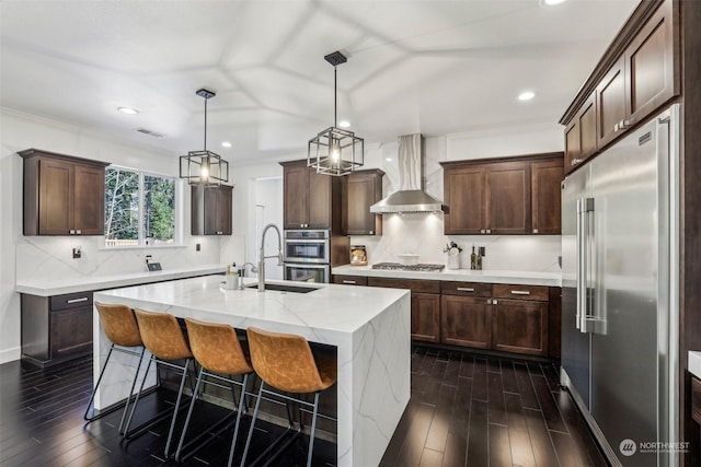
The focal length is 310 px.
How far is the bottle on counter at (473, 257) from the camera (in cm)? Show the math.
Endpoints: (473, 245), (473, 270)
Real size: about 34.0 cm
Size in pixels = 270 - 245 = 25 px
Depth = focal length * real size / size in pixels = 310 * 34.0 / 25 = 421.6 cm
